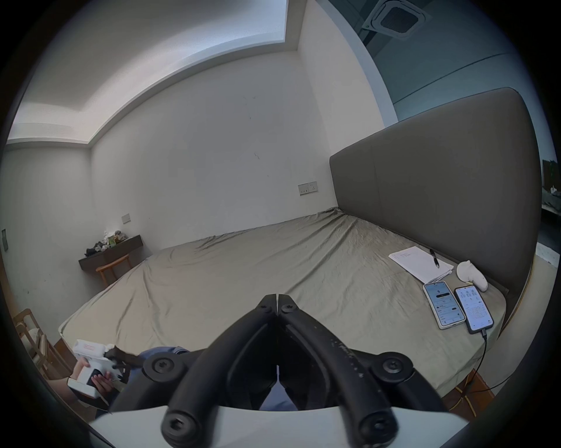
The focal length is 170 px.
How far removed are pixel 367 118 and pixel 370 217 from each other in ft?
1.903

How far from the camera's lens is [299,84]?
4.128ft

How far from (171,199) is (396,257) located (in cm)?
185.6

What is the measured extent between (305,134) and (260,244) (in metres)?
1.085

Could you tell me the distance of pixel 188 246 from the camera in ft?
4.641

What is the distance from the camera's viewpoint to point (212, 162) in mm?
1406

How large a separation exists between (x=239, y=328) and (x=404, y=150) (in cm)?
72.8

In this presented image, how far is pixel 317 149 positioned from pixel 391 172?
944mm

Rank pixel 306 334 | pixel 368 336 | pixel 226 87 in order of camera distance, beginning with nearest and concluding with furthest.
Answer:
pixel 306 334
pixel 368 336
pixel 226 87

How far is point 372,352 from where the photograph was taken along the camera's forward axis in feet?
0.750

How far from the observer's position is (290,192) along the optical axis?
1495mm

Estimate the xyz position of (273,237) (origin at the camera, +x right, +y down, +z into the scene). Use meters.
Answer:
(-0.049, 0.091, 1.115)

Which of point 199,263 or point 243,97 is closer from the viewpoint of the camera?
point 199,263

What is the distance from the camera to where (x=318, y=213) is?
1505mm

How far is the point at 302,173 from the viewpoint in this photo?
146.0 cm

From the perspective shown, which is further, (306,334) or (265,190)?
(265,190)

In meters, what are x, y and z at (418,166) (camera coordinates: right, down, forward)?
(0.495, -0.208, 0.436)

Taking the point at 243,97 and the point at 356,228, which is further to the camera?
the point at 243,97

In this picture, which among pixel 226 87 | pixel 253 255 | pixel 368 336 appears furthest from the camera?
pixel 226 87

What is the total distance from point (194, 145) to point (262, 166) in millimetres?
721

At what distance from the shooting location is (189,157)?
138.2cm

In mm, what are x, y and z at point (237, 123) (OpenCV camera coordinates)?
(-402, -946, 1336)

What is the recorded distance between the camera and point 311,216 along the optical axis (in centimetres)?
145.2
